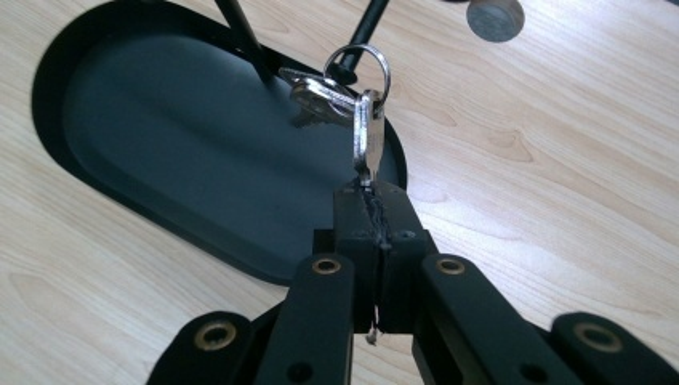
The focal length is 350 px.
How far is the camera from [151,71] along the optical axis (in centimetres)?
29.1

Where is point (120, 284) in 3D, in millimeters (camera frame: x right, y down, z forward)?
(-168, 71, 266)

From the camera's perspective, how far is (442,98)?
284 millimetres

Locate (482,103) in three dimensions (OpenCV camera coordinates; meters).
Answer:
(0.117, -0.072, 0.282)

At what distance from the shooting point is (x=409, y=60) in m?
0.289

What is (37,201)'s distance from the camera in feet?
0.909

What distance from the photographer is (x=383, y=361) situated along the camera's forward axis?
0.253 m

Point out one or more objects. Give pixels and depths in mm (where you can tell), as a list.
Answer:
- black peg (369, 20)
- tray (199, 151): 280 mm
- silver key (367, 140)
- round peg knob (494, 16): 295 mm

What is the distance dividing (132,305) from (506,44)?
367 mm

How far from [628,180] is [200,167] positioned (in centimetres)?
33.8

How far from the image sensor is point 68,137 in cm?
28.5

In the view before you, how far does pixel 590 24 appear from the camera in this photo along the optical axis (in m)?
0.292

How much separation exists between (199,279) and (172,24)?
213mm

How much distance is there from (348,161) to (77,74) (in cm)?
24.2

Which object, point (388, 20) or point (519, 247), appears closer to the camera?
point (519, 247)

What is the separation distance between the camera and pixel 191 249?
26.9 cm
